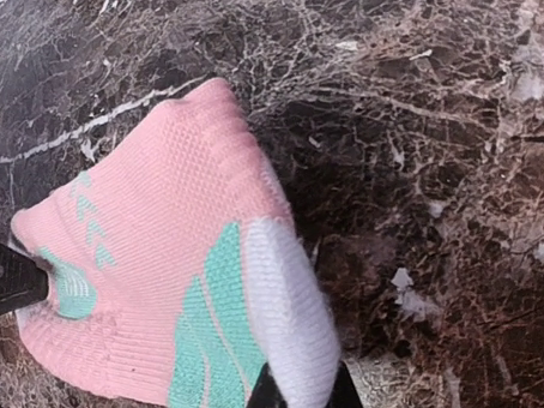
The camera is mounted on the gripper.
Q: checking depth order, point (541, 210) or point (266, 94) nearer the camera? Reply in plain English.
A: point (541, 210)
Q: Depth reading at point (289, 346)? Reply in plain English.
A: 72 mm from the camera.
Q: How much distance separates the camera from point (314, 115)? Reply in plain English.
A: 150 mm or so.
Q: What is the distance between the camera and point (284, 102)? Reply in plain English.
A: The camera is 157 mm from point (284, 102).
